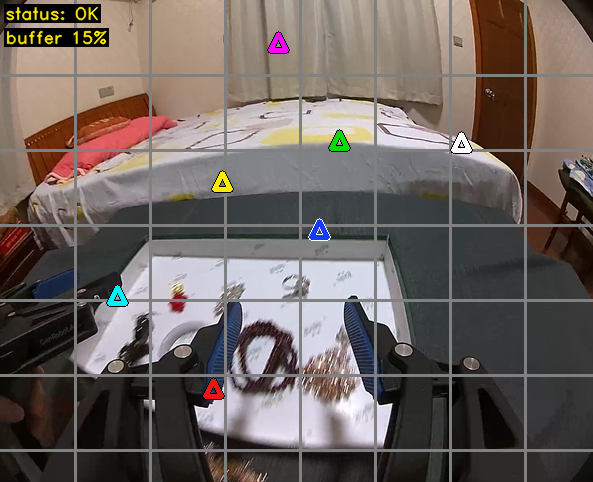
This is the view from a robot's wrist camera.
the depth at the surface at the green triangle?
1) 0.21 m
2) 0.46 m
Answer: 2
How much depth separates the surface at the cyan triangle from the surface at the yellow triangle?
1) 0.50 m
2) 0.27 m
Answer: 2
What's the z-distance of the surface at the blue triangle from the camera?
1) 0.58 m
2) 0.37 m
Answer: 2
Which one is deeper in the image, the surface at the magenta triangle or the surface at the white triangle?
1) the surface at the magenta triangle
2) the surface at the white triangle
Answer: 1
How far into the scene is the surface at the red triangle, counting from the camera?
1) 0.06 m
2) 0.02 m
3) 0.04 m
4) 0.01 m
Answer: 1
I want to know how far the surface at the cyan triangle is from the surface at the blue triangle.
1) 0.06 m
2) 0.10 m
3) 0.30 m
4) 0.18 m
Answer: 3
